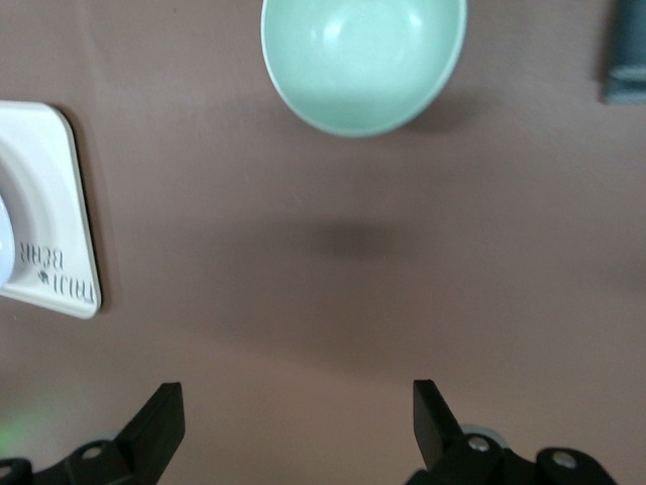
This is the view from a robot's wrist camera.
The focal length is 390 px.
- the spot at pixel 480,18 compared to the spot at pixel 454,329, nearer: The spot at pixel 480,18.
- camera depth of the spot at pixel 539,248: 30.1 cm.
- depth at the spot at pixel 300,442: 45.9 cm.
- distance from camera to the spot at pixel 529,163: 28.6 cm.
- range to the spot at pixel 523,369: 33.6 cm.
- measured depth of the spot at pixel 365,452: 42.9 cm.
